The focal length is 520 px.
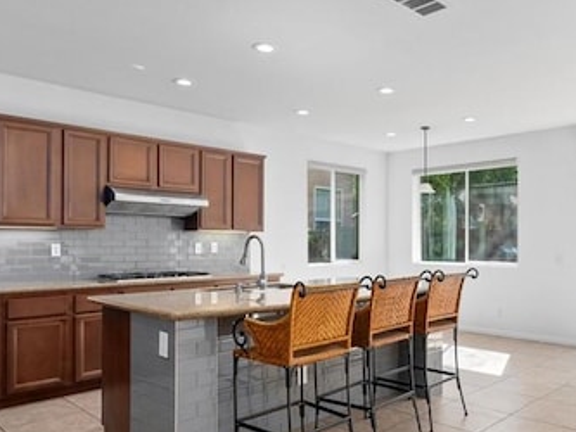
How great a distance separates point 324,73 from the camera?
4313 mm

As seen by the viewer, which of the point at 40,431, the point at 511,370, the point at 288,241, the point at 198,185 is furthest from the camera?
the point at 288,241

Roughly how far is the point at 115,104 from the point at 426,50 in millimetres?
3149

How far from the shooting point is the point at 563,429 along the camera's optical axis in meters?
3.19

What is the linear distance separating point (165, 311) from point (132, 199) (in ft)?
8.51

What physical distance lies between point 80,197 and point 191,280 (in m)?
1.17

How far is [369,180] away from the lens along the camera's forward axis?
308 inches

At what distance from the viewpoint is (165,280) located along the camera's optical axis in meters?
4.89

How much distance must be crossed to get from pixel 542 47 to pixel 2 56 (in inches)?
155

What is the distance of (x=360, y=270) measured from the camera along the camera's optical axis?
7617 millimetres

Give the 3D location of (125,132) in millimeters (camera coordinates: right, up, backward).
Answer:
(-1516, 803, -5477)

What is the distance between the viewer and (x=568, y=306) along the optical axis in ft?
18.8

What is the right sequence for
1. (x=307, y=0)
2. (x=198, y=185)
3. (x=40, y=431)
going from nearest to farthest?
(x=307, y=0) < (x=40, y=431) < (x=198, y=185)

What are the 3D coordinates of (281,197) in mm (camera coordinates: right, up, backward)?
(-42, 221, -6654)

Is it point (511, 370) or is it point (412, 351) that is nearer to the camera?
point (412, 351)

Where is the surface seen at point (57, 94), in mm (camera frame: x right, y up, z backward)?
(-1966, 1065, -5111)

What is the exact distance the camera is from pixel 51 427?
3825 millimetres

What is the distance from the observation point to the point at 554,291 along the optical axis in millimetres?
5862

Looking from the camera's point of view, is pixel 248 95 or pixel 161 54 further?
pixel 248 95

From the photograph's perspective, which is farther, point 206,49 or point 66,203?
point 66,203

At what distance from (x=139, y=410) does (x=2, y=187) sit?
245 cm

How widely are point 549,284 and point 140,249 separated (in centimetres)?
466

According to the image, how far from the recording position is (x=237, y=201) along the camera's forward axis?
19.4 ft
